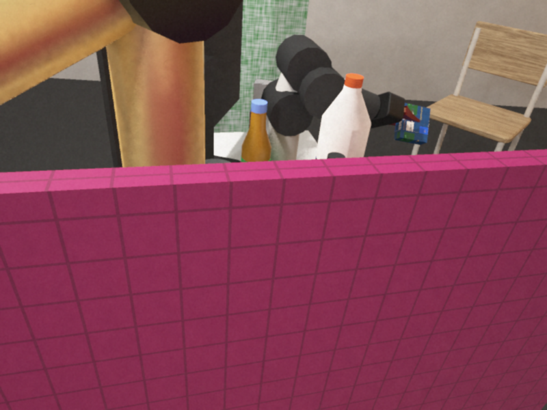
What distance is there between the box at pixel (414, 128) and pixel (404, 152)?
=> about 188.3 centimetres
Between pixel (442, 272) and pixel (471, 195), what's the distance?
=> about 6.9 centimetres
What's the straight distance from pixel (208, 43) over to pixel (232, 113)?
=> about 48.9 centimetres
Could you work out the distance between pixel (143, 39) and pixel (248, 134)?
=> about 51.2 centimetres
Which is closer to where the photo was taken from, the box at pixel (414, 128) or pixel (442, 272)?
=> pixel (442, 272)
